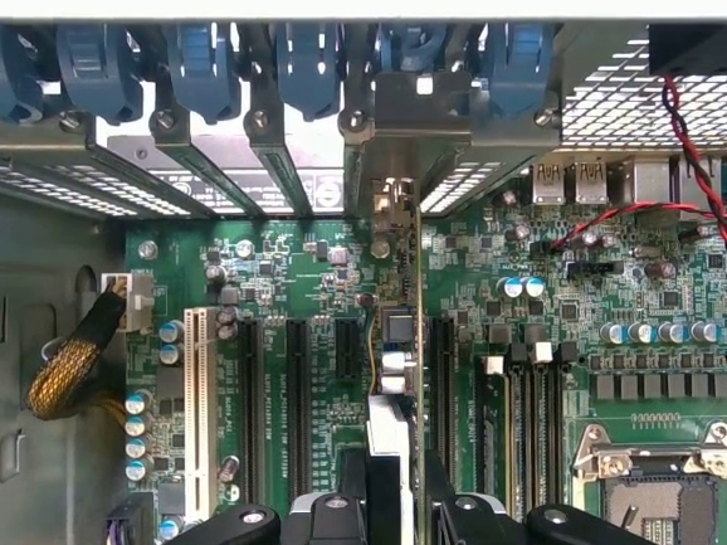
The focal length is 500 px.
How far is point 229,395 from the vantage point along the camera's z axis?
0.687 ft

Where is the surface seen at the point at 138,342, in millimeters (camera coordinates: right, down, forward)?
(-96, 30, 208)

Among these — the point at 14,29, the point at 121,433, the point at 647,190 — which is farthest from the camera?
the point at 121,433

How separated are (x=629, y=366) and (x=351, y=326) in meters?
0.123

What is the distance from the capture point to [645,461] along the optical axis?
21.5 cm

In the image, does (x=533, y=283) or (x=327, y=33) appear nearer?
(x=327, y=33)

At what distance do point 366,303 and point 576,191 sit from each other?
9.8 centimetres

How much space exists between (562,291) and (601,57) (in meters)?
0.126

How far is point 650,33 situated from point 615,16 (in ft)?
0.106

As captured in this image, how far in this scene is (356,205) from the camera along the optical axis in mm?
186

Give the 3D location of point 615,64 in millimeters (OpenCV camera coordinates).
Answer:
(59, -48, 116)

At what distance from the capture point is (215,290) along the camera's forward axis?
211 millimetres

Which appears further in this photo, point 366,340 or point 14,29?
point 366,340

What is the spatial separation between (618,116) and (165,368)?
19.0cm

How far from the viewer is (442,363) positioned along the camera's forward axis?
21.0 centimetres

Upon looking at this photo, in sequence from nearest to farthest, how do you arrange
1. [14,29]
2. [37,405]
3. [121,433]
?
1. [14,29]
2. [37,405]
3. [121,433]

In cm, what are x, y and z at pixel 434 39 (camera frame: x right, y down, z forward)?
(1.4, -4.6, 9.7)

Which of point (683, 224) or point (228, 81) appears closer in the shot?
point (228, 81)

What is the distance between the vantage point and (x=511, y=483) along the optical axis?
21.2cm

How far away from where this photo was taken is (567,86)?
4.83 inches

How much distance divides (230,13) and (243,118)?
41mm

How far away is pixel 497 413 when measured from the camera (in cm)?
21.2

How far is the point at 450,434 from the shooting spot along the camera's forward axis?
21.1cm
